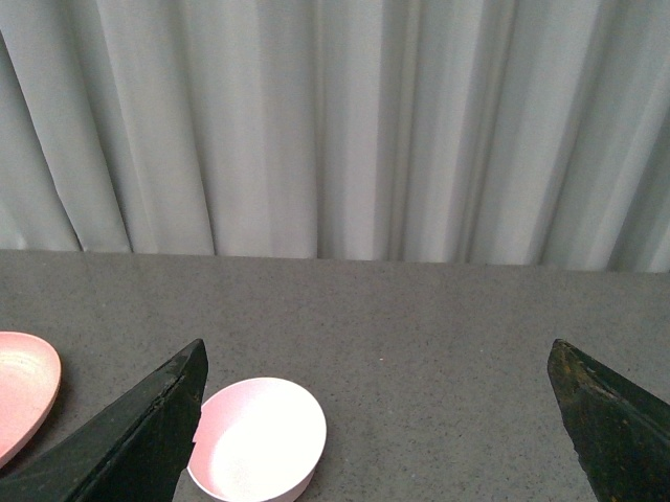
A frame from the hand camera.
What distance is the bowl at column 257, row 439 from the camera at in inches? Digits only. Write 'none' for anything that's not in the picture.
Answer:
16
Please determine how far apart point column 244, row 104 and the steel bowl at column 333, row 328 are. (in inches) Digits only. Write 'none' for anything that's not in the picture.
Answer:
none
